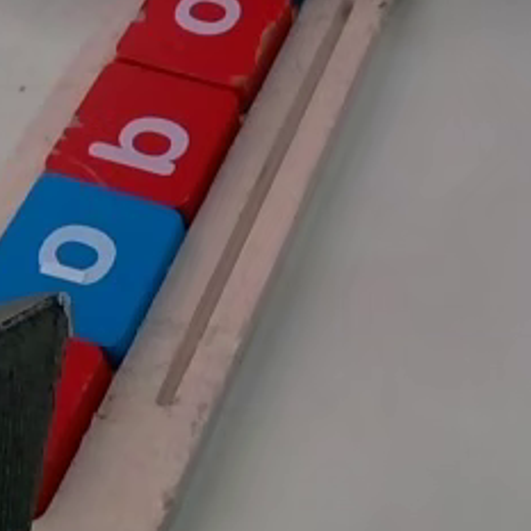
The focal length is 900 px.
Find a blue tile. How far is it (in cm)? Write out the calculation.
Location: (83, 242)
Opposite edges: (8, 229), (155, 291)
Span in pixels = √((155 - 8)² + (291 - 229)²) = 160 px
Physical span ≈ 3.0 cm
Distance from the camera = focal length · physical span / span in pixels = 900 · 3.0 / 160 = 16.9 cm
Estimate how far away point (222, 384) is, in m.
0.16
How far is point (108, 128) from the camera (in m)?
0.18
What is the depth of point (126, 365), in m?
0.16
